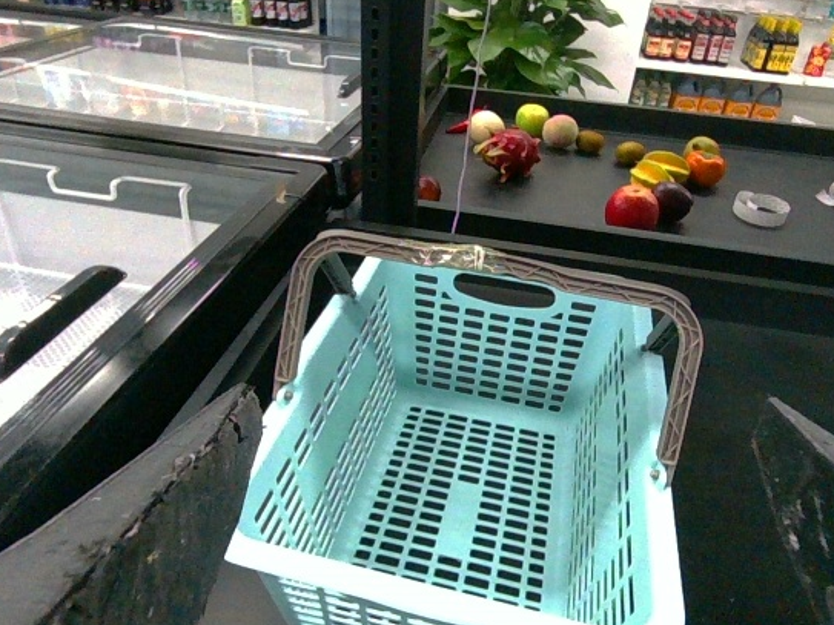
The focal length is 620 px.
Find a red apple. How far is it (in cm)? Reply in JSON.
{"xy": [632, 206], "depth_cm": 112.5}
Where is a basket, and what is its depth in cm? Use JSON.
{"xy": [461, 487], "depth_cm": 63.6}
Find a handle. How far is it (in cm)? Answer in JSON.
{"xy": [74, 298], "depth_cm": 58.5}
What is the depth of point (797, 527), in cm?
8.8
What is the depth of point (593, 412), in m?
0.636
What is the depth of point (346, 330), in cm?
55.7
